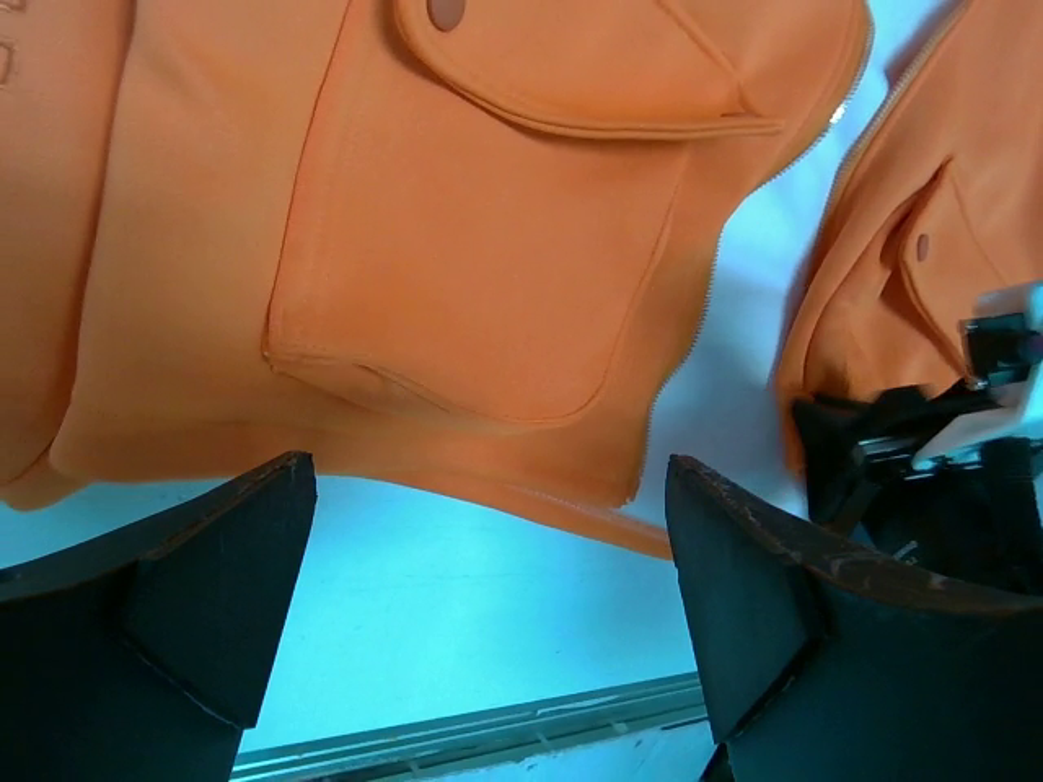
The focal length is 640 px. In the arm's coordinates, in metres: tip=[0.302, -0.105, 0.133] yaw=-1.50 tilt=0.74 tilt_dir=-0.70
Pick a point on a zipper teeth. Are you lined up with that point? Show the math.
Zipper teeth: pixel (867, 44)
Spot straight below the gripper: (372, 377)
Gap right in the picture ≈ 0.233 m
Gap up in the picture ≈ 0.110 m
Picture right, in the arm's axes = (cos(yaw), sin(yaw)) = (cos(-1.50), sin(-1.50)) = (0.071, -0.997)
Picture up, in the arm's axes = (-sin(yaw), cos(yaw)) = (0.997, 0.071)
Move = gap right × picture right + gap up × picture up = 0.233 × (0.071, -0.997) + 0.110 × (0.997, 0.071) = (0.126, -0.224) m
Goal = tip + move = (0.302, -0.105) + (0.126, -0.224) = (0.428, -0.329) m
Distance to move = √(0.126² + (-0.224)²) = 0.257 m
Lined up (within 0.02 m)? 0.257 ≥ 0.02, so no
